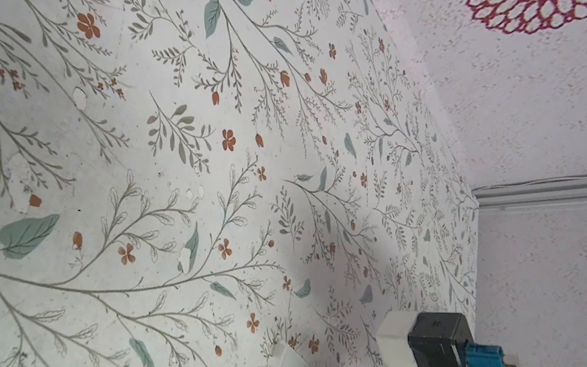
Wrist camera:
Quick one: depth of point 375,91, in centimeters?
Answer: 55.4
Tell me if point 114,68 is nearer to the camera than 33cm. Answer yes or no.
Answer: Yes
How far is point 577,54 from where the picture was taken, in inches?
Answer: 27.4
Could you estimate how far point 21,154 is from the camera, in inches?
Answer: 6.4
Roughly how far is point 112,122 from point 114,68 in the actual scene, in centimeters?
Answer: 3.2
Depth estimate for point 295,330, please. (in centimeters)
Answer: 34.4
